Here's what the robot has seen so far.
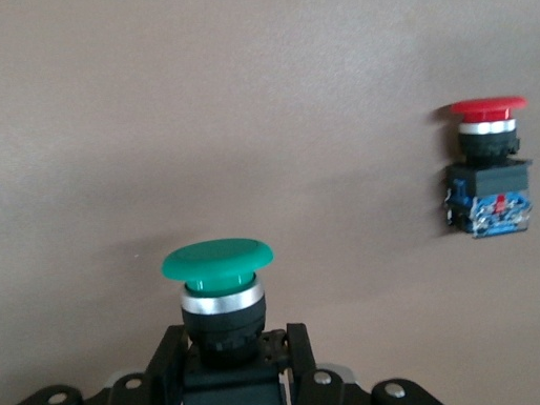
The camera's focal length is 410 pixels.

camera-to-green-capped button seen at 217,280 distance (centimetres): 12.9
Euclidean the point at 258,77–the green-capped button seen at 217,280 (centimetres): 14.3
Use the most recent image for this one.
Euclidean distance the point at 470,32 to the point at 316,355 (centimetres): 22.2
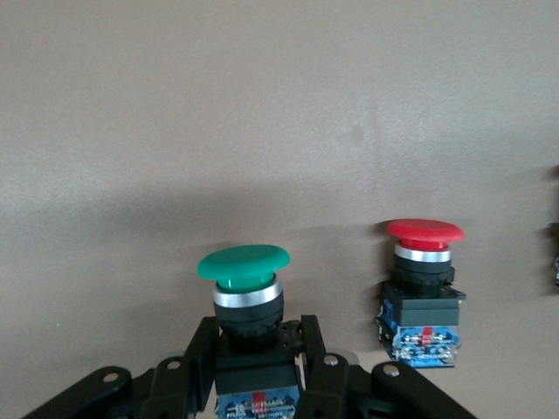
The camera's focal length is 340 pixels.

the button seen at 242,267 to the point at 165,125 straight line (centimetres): 10.7
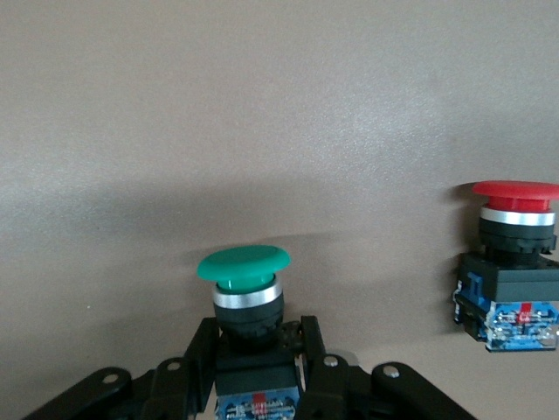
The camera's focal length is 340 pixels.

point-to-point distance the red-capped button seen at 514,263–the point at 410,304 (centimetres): 5.3
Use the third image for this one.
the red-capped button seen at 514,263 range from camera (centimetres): 15.4
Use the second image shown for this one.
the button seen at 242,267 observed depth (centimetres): 13.0
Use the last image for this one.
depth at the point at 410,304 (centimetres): 18.1
